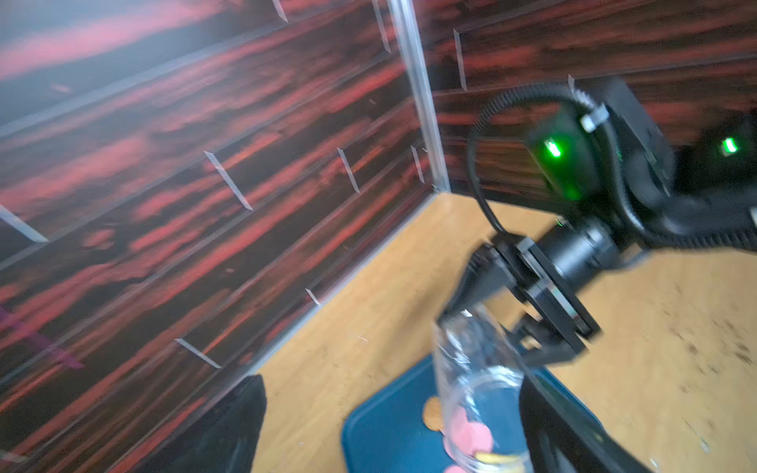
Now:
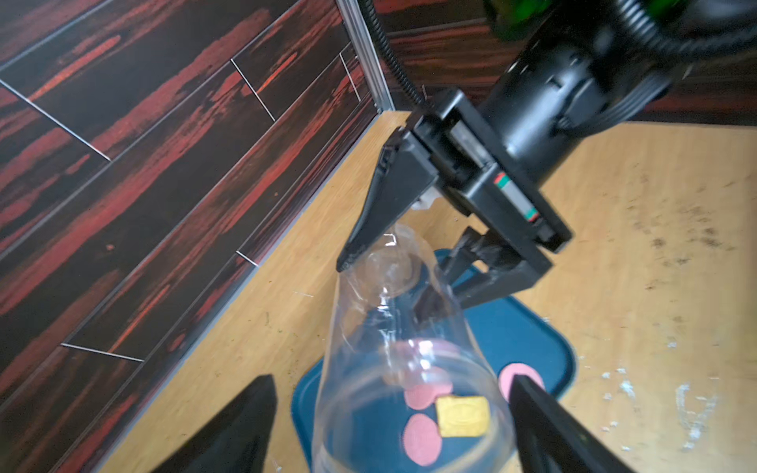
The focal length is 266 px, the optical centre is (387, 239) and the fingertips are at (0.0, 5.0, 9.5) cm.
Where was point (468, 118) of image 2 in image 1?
[533, 250]
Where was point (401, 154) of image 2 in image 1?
[494, 265]
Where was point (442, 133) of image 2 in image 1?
[516, 254]
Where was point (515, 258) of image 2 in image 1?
[560, 340]
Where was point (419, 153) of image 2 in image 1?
[503, 265]
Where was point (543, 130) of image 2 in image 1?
[581, 264]
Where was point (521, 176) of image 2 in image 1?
[565, 288]
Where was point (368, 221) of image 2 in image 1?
[463, 298]
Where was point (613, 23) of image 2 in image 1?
[619, 214]
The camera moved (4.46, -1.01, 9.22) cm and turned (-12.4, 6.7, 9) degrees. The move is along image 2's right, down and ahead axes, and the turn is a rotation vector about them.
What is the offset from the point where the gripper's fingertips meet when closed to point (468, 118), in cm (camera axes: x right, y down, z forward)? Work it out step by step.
In image 1: (533, 250)
Lens distortion: small, but non-square pixels can throw off triangulation
Estimated depth ≈ 10.7 cm
Right of the camera ≈ 3.3 cm
Down from the camera ≈ -4.6 cm
From the fingertips = (right, down, depth) − fingertips = (3.3, -4.6, 10.7) − (0.0, 5.0, 9.5) = (3.3, -9.6, 1.2) cm
Between the fingers? no
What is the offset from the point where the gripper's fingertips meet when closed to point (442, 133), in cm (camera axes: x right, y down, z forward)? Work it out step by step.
In image 1: (516, 254)
Lens distortion: small, but non-square pixels can throw off triangulation
Estimated depth ≈ 12.6 cm
Right of the camera ≈ 2.6 cm
Down from the camera ≈ -4.7 cm
From the fingertips = (right, down, depth) − fingertips = (2.6, -4.7, 12.6) − (0.0, 5.0, 9.5) = (2.6, -9.7, 3.1) cm
Between the fingers? no
